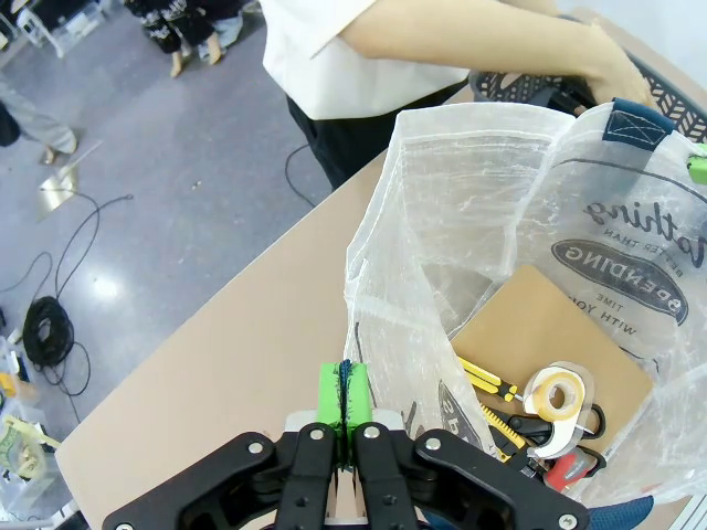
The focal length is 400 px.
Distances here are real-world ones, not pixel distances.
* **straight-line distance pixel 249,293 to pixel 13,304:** 2.08 m
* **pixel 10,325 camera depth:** 1.61 m
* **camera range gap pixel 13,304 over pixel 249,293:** 1.19 m
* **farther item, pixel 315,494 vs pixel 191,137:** pixel 191,137
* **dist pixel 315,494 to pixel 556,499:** 0.06 m
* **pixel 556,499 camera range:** 0.08 m
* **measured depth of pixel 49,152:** 2.00 m
